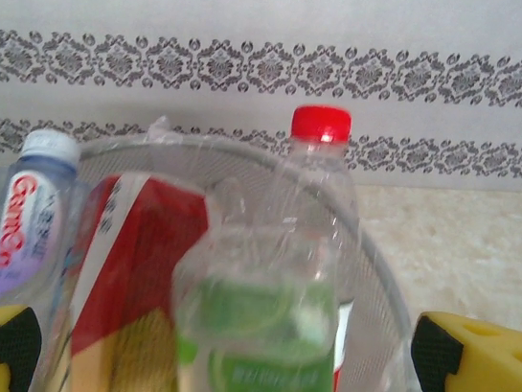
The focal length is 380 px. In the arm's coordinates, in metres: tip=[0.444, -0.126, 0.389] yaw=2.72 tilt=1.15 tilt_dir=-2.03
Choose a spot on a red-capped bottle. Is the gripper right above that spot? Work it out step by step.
Red-capped bottle: at (322, 148)
Where the gripper would land: (216, 367)
Offset right in the picture ≈ 0.059 m
Offset up in the picture ≈ 0.121 m
Picture right, in the arm's axes = (cos(yaw), sin(yaw)) = (cos(2.72), sin(2.72)) = (-0.912, 0.409)
Picture up, in the arm's axes = (-sin(yaw), cos(yaw)) = (-0.409, -0.912)
Move = offset right · picture right + offset up · picture up = 0.059 · (-0.912, 0.409) + 0.121 · (-0.409, -0.912) = (-0.103, -0.086) m
Goal = tip + move = (0.444, -0.126) + (-0.103, -0.086) = (0.341, -0.212) m
Length of the move = √((-0.103)² + (-0.086)²) = 0.134 m
Lined up (within 0.02 m)? 0.134 ≥ 0.02, so no
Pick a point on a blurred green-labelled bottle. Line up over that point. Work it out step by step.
Blurred green-labelled bottle: at (257, 342)
Where the gripper would land: (216, 367)
Offset right in the picture ≈ 0.014 m
Offset up in the picture ≈ 0.006 m
Picture right, in the arm's axes = (cos(yaw), sin(yaw)) = (cos(2.72), sin(2.72)) = (-0.912, 0.409)
Picture up, in the arm's axes = (-sin(yaw), cos(yaw)) = (-0.409, -0.912)
Move = offset right · picture right + offset up · picture up = 0.014 · (-0.912, 0.409) + 0.006 · (-0.409, -0.912) = (-0.015, 0.000) m
Goal = tip + move = (0.444, -0.126) + (-0.015, 0.000) = (0.429, -0.126) m
Length of the move = √((-0.015)² + 0.000²) = 0.015 m
Lined up before moving (within 0.02 m)? 0.015 < 0.02, so yes
